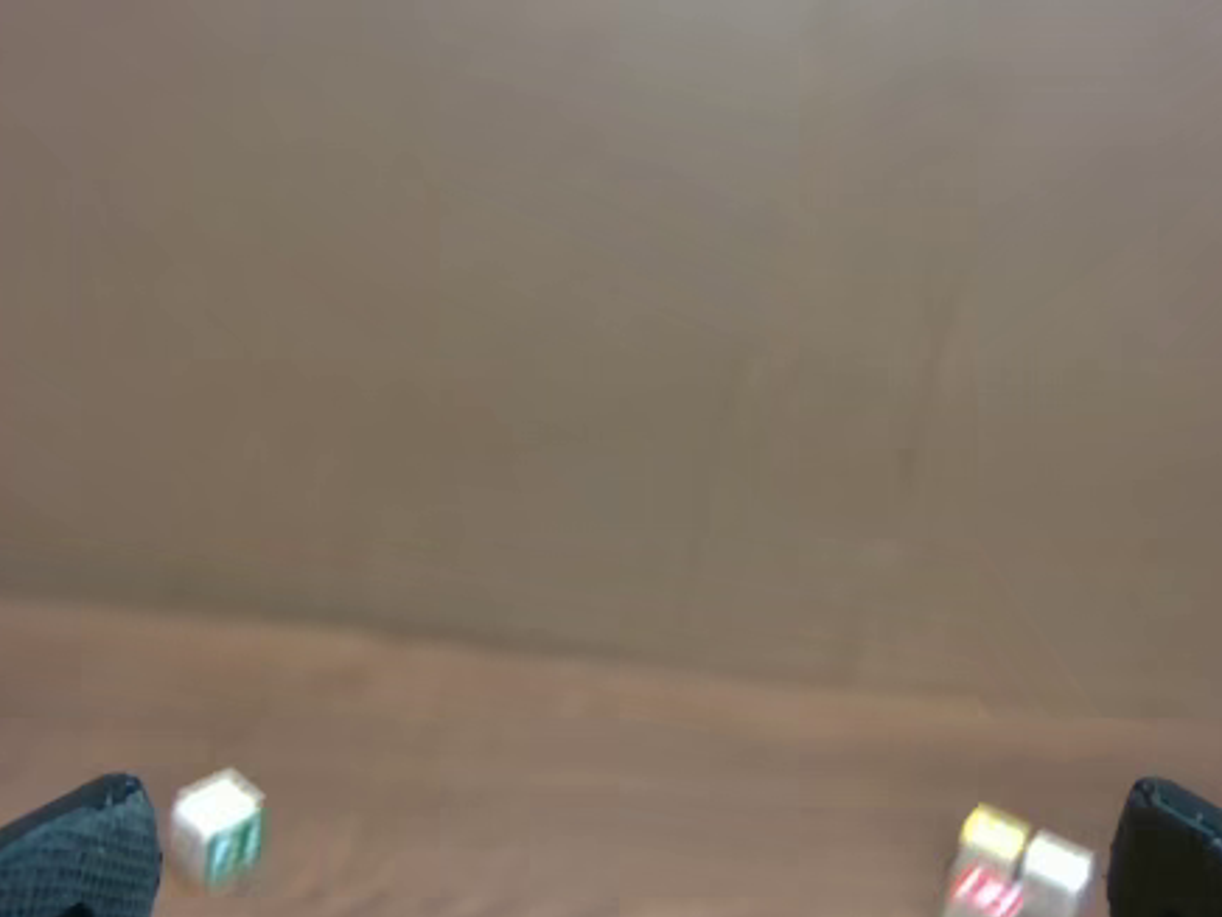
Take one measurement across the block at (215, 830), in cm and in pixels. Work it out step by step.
Physical span ≈ 5.0 cm
Edges: (215, 775), (215, 887)
Span in the image = 887 - 775 = 112 px
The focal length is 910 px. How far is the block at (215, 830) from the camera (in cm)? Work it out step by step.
Distance from the camera = focal length × physical span / span in the image = 910 × 5.0 / 112 = 40.6 cm
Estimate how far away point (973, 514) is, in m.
0.690
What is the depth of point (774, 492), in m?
0.670
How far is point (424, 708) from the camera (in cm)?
57.8
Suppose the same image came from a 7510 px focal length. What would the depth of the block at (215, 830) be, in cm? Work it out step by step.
Distance from the camera = focal length × physical span / span in the image = 7510 × 5.0 / 112 = 335.3 cm
